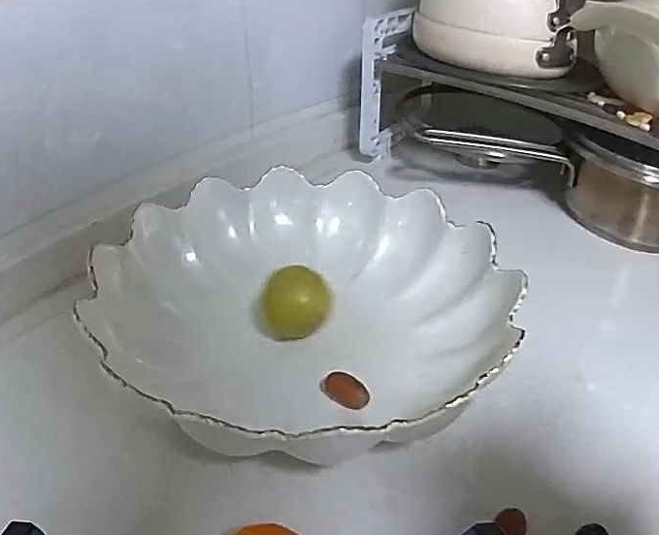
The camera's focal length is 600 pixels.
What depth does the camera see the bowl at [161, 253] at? I'd say 42.6 cm.
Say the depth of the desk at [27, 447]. 32.7 cm or so.
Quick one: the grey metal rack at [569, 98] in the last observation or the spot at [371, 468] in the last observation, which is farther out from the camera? The more distant is the grey metal rack at [569, 98] in the last observation.
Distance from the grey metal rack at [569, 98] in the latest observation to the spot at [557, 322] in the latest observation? It comes to 22.7 cm.
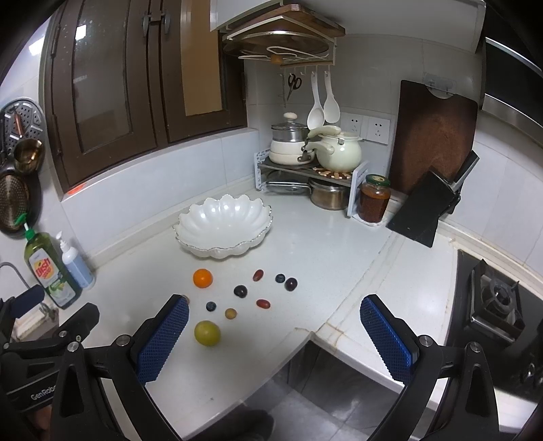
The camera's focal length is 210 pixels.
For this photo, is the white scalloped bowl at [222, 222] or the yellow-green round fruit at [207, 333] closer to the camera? the yellow-green round fruit
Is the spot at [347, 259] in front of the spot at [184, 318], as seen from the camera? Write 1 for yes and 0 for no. 0
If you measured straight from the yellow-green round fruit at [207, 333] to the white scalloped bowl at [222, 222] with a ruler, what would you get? ~39.2 cm
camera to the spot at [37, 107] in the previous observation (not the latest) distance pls The camera is 40.8 cm from the spot at [37, 107] in the previous observation (not the latest).
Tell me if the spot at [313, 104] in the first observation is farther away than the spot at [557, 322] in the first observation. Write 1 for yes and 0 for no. 1
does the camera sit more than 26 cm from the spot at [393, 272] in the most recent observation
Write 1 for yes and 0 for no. 1
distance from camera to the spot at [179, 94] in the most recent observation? That's 54.5 cm.
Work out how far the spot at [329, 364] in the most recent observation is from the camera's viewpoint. The spot at [329, 364] in the most recent observation sits about 41.8 cm away.
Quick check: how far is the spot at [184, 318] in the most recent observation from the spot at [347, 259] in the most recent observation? Roughly 47.7 cm in a straight line.
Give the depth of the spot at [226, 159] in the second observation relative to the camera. 74.5 cm, roughly.
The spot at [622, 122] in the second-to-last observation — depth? About 48.9 cm from the camera.
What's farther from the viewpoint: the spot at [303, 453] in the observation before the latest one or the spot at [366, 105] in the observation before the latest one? Farther: the spot at [366, 105] in the observation before the latest one
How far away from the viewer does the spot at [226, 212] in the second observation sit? 67.0 cm or so.
